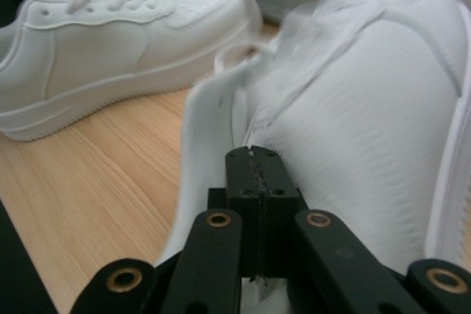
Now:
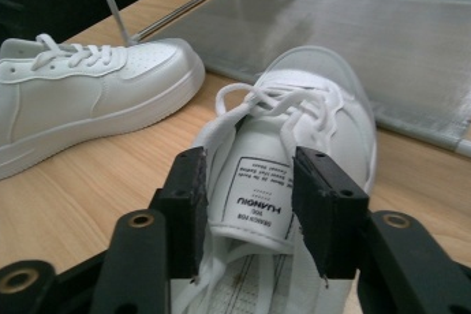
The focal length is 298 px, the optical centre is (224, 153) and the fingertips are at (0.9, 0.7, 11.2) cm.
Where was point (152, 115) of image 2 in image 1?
[202, 71]
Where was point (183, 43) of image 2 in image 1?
out of view
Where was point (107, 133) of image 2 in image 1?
[149, 90]
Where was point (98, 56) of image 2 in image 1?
out of view
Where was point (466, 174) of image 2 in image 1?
out of view
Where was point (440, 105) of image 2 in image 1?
out of view
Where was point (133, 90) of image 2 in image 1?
[182, 41]
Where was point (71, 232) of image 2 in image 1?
[118, 203]
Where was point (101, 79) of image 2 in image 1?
[147, 27]
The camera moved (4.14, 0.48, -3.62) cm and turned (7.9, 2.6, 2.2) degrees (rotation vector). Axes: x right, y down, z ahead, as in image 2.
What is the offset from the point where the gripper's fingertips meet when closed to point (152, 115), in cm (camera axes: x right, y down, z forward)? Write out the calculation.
Match in image 1: (202, 71)
Lens distortion: small
With the camera's turn undone = (202, 71) rotated by (-7.9, -2.6, -2.2) degrees = (187, 115)
Disparity in x = 187 − 152 = 35 px
Pixels from centre = 187 − 224 = -37 px
Depth = (focal length × move right − pixels from centre × move ahead) ÷ disparity = (298 × 4.14 − (-37) × (-3.62)) ÷ 35 = (1233.72 − 133.94) ÷ 35 = 1099.78 ÷ 35 = 31.4 cm
Right of the camera = (x − centre x) × depth ÷ focal length = (152 − 224) × 31.4 ÷ 298 = -7.6 cm
Down from the camera = (y − centre y) × depth ÷ focal length = (115 − 153) × 31.4 ÷ 298 = -4.0 cm
From the fingertips = (right, down, depth) − fingertips = (-7.6, -4.0, 31.4) − (0.9, 0.7, 11.2) = (-8.5, -4.7, 20.2) cm
Between the fingers? no
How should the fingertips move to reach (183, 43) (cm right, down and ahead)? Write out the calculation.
Match in image 1: out of view, so can't triangulate
Estimated depth ≈ 32.3 cm
Right of the camera ≈ -4.5 cm
Down from the camera ≈ -12.1 cm
From the fingertips = (right, down, depth) − fingertips = (-4.5, -12.1, 32.3) − (0.9, 0.7, 11.2) = (-5.4, -12.8, 21.1) cm
Between the fingers? no
